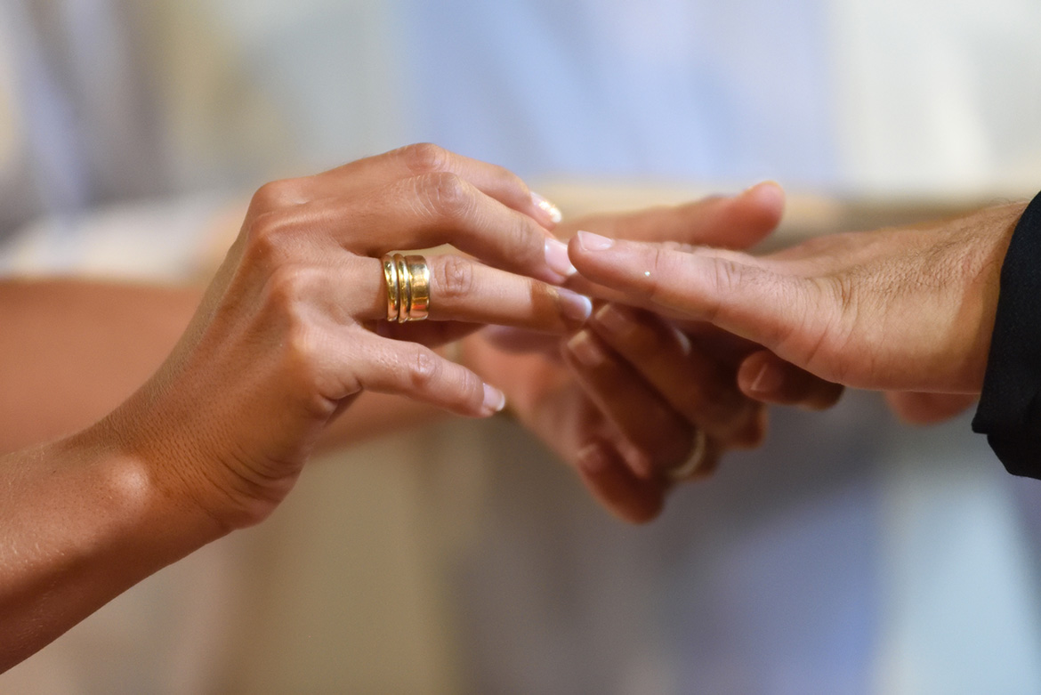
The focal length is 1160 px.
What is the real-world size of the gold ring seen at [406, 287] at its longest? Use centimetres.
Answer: 1.9 cm
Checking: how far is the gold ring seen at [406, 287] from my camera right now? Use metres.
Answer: 0.339 m
